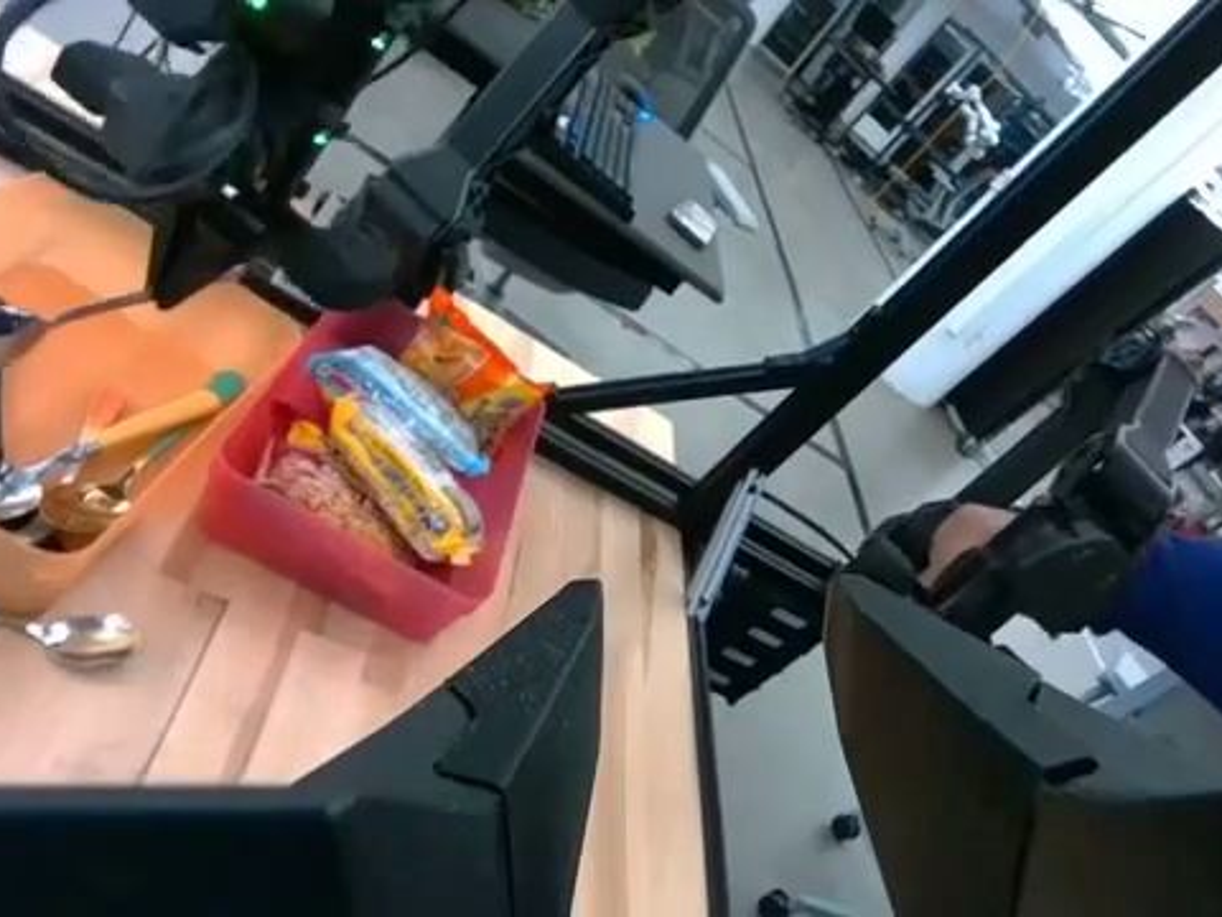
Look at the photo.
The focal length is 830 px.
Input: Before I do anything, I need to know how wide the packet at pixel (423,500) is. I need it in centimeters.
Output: 4.7 cm
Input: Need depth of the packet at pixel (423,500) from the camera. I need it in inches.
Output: 21.0 in
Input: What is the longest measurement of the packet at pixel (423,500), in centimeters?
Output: 13.8 cm
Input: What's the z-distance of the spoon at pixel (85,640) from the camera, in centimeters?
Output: 42.0 cm
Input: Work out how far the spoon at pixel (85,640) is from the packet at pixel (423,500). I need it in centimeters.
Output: 19.6 cm
